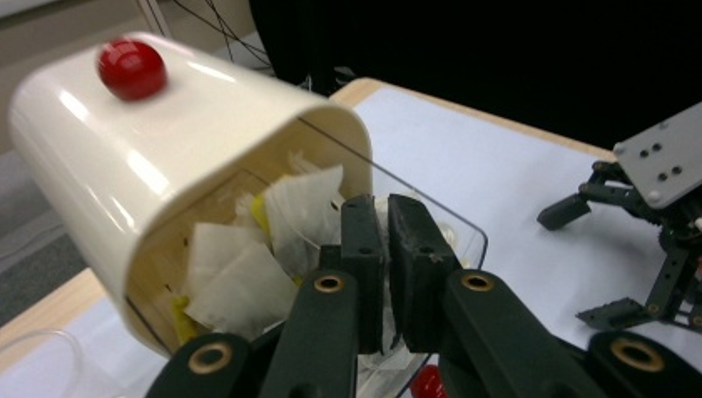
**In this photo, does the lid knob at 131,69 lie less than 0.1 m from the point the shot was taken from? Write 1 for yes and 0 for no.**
0

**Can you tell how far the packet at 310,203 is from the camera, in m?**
0.153 m

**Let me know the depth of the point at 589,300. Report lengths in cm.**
29.7 cm

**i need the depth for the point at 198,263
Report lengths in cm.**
14.6 cm

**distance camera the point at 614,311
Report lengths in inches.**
10.0 in

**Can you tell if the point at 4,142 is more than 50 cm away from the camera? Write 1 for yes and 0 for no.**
1

